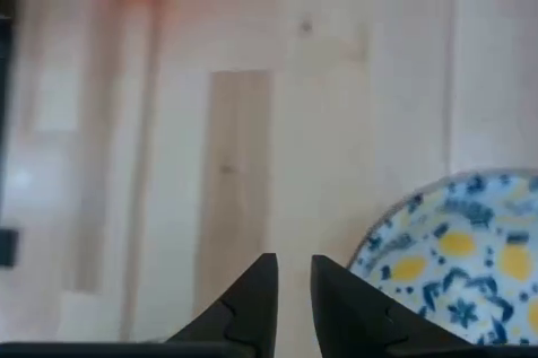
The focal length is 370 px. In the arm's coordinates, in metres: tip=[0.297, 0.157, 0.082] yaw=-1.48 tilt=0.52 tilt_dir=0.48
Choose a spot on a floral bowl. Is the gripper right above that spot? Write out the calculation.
Floral bowl: pixel (489, 253)
Spot straight below the gripper: (314, 262)
Error right in the picture ≈ 0.081 m
Error up in the picture ≈ 0.006 m
Picture right, in the arm's axes = (cos(yaw), sin(yaw)) = (cos(-1.48), sin(-1.48)) = (0.091, -0.996)
Picture up, in the arm's axes = (-sin(yaw), cos(yaw)) = (0.996, 0.091)
Move = error right * picture right + error up * picture up = 0.081 * (0.091, -0.996) + 0.006 * (0.996, 0.091) = (0.013, -0.080) m
New position = tip + move = (0.297, 0.157) + (0.013, -0.080) = (0.310, 0.077) m
Length of the move = sqrt(0.013^2 + (-0.080)^2) = 0.081 m
Lined up (within 0.02 m)? 0.081 >= 0.02, so no
